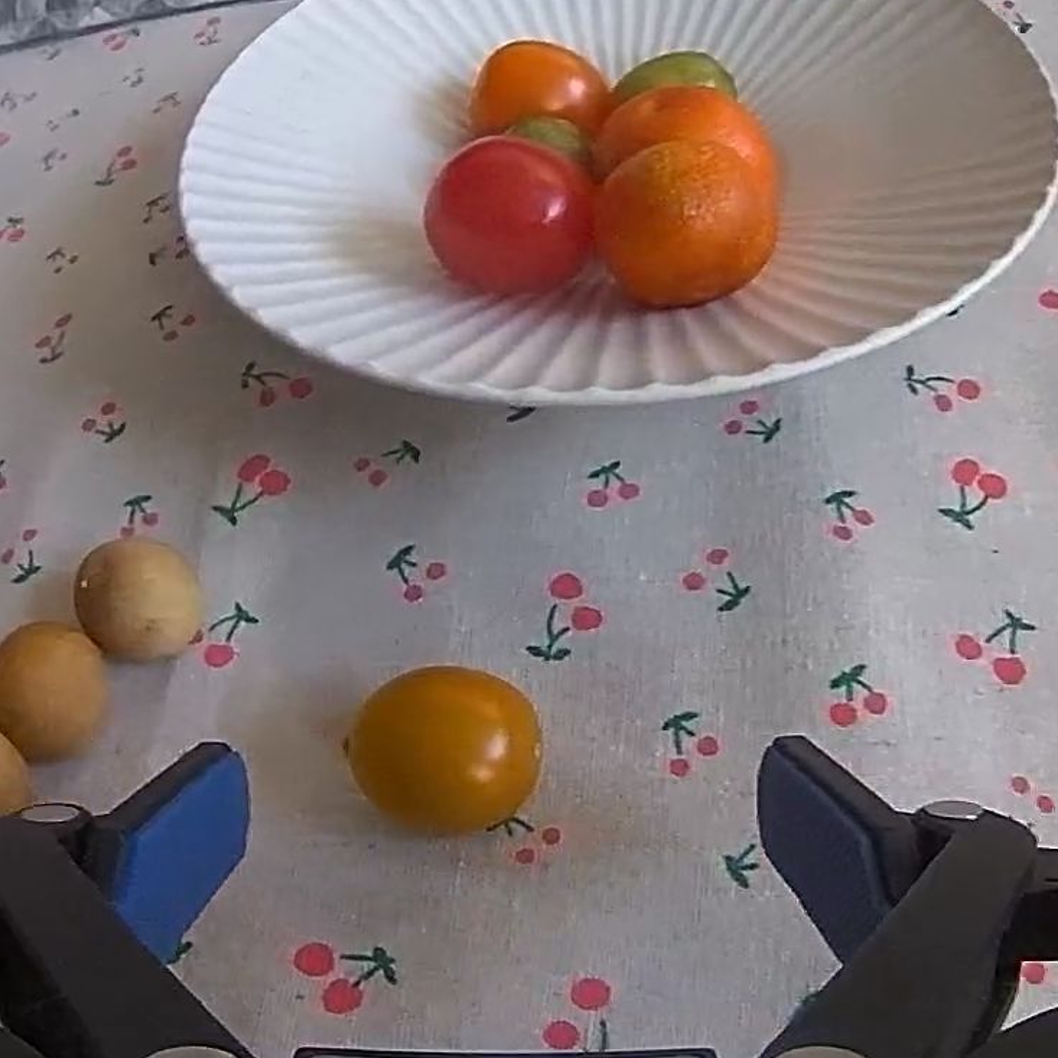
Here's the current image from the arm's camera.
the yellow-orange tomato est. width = 1.3 inches.
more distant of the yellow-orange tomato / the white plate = The white plate.
